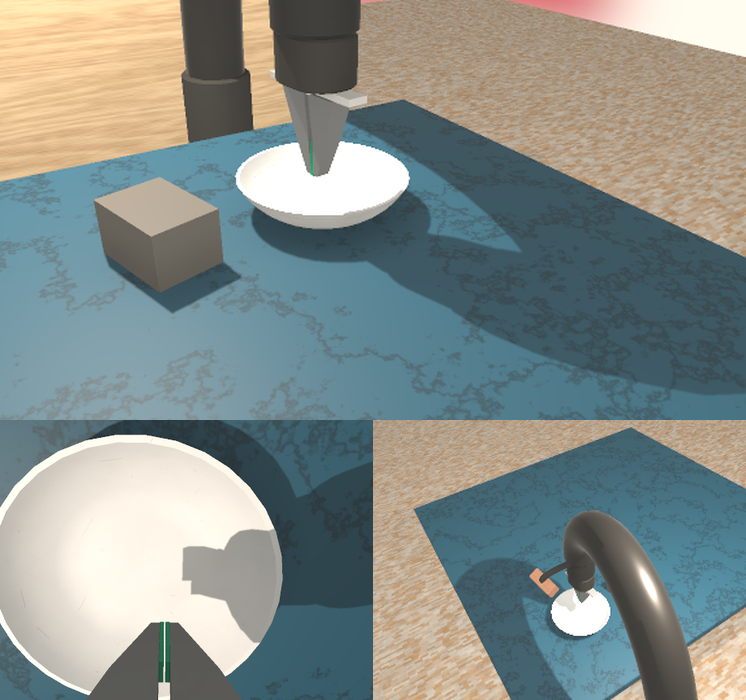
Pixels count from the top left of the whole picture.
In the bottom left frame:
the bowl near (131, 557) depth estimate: 7.7 in.
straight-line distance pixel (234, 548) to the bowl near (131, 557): 2.3 in.
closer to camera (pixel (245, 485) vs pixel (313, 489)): Pixel (245, 485).
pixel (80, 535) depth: 7.4 in.
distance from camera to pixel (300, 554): 8.2 in.
